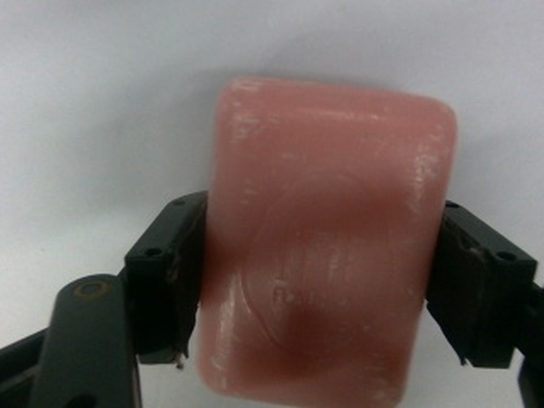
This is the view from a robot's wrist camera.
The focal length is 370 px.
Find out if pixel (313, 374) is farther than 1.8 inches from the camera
yes
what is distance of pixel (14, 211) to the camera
11.2 centimetres
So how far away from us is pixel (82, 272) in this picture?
11.5 centimetres
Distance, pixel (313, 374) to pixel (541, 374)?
4.0 centimetres
